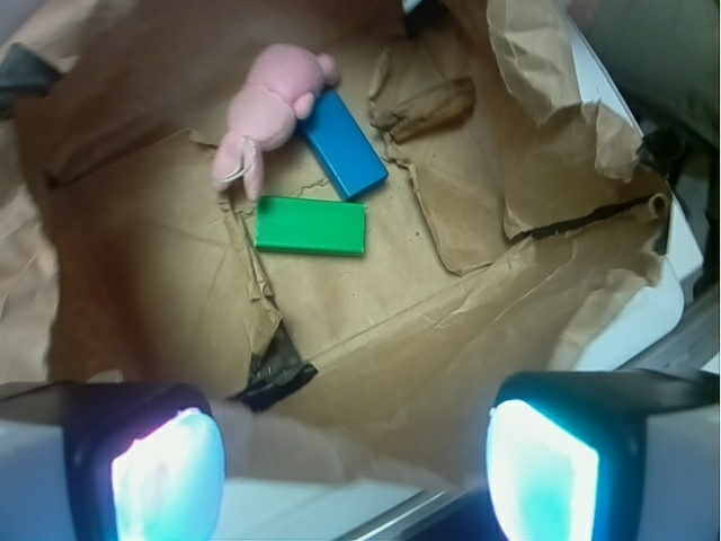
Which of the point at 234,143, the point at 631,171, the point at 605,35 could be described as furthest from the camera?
the point at 605,35

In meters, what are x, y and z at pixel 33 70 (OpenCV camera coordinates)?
(-0.114, -0.076, 0.123)

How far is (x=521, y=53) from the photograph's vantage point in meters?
0.136

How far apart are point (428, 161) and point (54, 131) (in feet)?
0.683

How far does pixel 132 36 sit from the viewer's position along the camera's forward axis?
0.171 meters

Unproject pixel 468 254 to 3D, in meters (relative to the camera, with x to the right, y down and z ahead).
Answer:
(0.075, -0.013, 0.221)

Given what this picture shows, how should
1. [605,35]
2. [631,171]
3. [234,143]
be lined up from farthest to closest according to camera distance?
[605,35] > [234,143] > [631,171]

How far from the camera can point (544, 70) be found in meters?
0.134

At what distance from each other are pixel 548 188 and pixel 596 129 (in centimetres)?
5.0

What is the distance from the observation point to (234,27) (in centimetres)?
20.3

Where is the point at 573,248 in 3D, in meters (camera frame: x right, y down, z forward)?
(0.105, -0.012, 0.165)

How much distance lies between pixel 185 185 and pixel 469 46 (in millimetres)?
189

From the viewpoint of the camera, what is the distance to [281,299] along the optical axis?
216mm

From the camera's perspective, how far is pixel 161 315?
0.208 metres

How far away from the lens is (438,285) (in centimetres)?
22.3

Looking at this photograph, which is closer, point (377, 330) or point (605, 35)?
point (377, 330)

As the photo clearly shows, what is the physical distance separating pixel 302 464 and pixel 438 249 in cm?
15.5

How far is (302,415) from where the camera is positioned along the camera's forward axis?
0.203m

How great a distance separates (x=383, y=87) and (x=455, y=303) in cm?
13.8

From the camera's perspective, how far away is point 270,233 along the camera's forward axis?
0.676 feet

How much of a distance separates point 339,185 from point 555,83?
117mm
